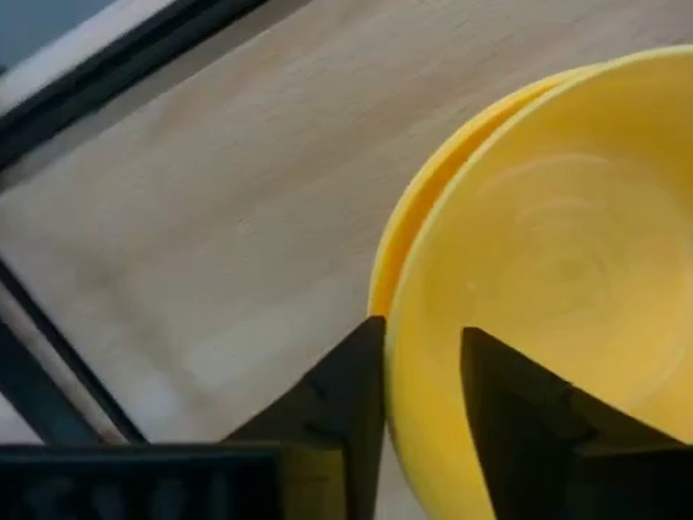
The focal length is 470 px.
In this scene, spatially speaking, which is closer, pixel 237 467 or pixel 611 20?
pixel 237 467

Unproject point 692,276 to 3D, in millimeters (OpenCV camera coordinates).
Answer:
(110, 5, 140)

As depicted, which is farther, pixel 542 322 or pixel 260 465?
pixel 542 322

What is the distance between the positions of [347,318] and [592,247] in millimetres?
98

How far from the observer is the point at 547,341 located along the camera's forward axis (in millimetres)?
136

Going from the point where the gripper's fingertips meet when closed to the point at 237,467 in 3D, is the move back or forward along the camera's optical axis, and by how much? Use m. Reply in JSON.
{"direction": "back", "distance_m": 0.072}

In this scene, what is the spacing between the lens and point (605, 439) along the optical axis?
0.187 feet

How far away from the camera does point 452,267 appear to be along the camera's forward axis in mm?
130

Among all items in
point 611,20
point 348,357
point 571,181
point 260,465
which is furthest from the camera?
point 611,20

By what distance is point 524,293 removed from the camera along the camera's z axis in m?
0.138

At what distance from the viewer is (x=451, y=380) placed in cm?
13.2

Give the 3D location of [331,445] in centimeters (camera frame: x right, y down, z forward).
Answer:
(-0.2, 2.3, 5.7)

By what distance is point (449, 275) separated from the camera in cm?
13.0

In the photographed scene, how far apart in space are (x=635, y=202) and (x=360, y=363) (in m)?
0.100

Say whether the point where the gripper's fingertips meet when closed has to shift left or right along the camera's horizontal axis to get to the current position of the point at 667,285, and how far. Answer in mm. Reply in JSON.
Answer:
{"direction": "right", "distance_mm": 84}

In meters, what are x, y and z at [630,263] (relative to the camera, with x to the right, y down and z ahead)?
(0.087, 0.001, 0.138)

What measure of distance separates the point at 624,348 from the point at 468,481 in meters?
0.067

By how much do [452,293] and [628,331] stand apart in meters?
0.059

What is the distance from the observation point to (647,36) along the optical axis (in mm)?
171

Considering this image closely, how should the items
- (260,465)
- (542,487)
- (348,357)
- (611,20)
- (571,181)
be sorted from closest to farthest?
(260,465) < (542,487) < (348,357) < (571,181) < (611,20)

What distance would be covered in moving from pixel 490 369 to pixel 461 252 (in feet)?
0.175

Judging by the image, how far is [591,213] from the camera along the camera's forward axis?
0.435ft

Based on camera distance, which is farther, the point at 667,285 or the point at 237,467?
the point at 667,285

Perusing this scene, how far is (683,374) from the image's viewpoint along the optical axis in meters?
0.140

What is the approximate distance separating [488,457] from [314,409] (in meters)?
0.037

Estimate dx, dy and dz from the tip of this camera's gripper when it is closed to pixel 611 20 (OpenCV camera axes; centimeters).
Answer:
(8.4, -11.2, 6.4)

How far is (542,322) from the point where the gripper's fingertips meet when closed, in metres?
0.050
